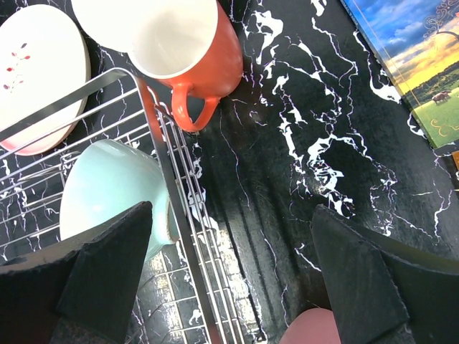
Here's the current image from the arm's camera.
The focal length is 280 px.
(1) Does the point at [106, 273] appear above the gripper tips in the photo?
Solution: No
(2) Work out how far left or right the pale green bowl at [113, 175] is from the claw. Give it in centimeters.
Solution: Left: 8.4 cm
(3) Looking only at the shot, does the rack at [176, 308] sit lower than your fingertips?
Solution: Yes
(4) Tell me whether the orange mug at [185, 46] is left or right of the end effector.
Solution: Left
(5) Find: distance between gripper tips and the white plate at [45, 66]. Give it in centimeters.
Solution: 39.3 cm
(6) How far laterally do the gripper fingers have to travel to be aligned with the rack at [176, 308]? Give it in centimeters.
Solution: Left: 6.3 cm
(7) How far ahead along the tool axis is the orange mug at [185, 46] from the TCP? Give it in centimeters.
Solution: 16.8 cm
